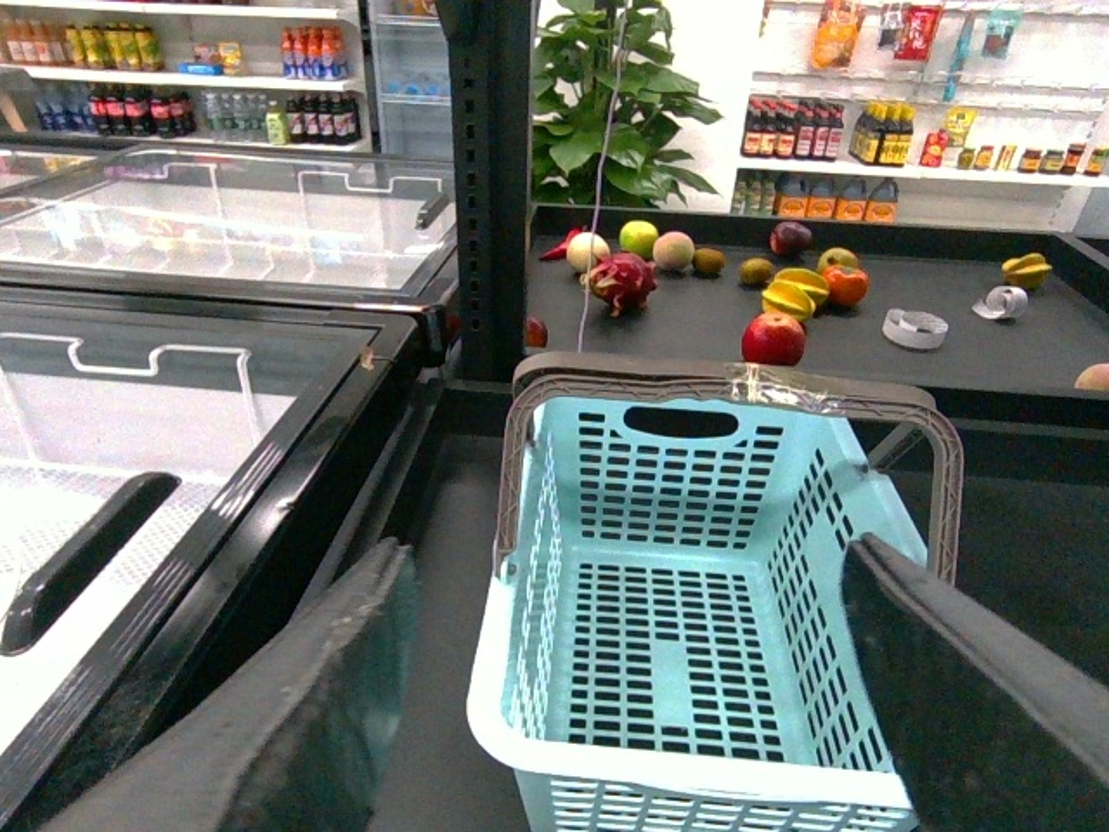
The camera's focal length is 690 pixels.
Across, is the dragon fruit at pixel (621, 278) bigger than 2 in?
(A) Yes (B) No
A
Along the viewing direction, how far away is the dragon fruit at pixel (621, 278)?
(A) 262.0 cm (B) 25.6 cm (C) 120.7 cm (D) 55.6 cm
C
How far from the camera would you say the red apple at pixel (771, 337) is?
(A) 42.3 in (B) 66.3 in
A
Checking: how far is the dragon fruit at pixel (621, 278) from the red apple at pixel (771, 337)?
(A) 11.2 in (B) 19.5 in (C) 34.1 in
A
